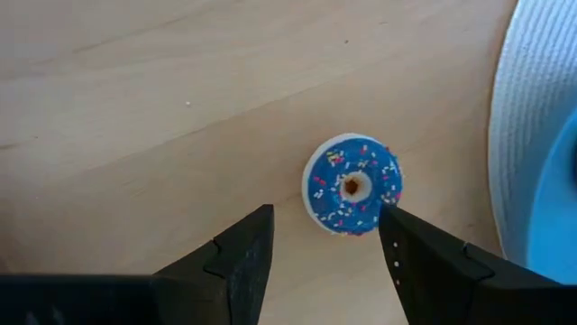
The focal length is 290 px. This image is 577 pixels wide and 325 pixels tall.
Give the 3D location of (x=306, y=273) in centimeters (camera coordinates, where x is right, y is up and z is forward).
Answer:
(0.8, -5.5, 15.0)

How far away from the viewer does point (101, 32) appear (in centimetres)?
11.6

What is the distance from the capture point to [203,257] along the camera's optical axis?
0.065 m

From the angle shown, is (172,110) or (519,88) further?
(519,88)

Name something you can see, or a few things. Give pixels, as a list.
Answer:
- blue-purple sprinkled mini ring [351, 184]

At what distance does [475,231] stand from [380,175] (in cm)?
8.8

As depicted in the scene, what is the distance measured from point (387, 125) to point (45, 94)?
152 mm

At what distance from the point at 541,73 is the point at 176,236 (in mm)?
213

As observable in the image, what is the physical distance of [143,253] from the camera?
13.0cm

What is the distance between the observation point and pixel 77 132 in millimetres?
119

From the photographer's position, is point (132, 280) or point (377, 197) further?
point (377, 197)

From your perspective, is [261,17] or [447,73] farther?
[447,73]

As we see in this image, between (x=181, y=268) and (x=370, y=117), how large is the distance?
0.117 meters

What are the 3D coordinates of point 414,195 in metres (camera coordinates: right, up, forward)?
(0.068, -0.016, 0.161)

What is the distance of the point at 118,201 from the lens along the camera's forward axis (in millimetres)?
126

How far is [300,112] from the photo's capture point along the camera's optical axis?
0.139 meters

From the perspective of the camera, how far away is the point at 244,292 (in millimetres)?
70

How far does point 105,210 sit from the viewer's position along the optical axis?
0.125m
